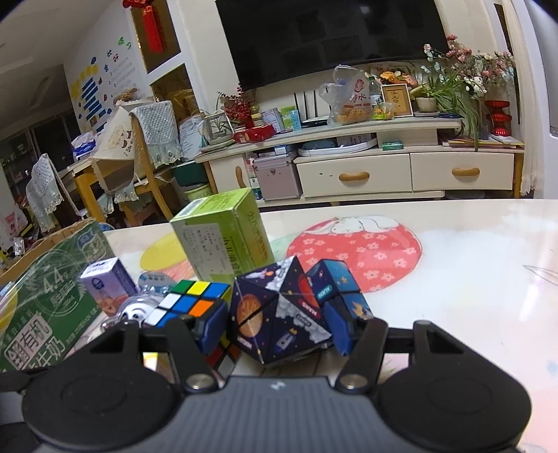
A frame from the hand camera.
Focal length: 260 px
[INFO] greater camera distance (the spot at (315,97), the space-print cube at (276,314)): spot at (315,97)
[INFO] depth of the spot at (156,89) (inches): 56
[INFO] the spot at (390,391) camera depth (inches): 2
